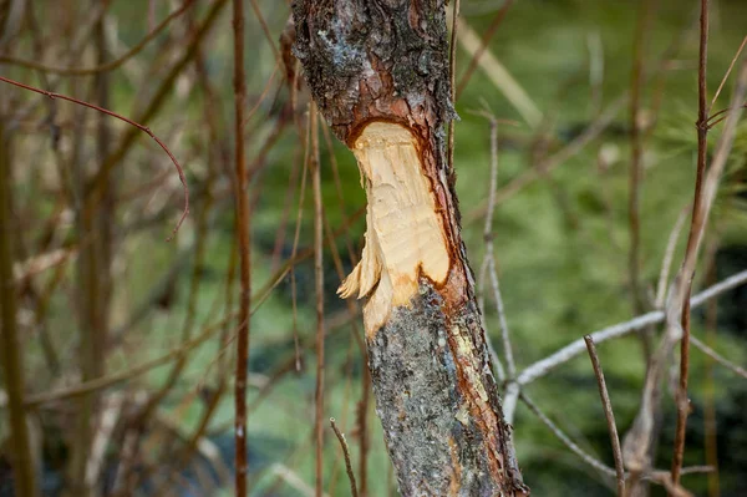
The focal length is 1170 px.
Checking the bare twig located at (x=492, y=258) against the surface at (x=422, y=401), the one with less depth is the surface at (x=422, y=401).
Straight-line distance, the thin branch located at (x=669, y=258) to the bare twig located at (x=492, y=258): 6 in.
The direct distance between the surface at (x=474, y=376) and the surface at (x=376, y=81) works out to 7 in.
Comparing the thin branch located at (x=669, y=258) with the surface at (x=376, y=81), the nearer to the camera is the surface at (x=376, y=81).
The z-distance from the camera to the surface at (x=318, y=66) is 26 in.
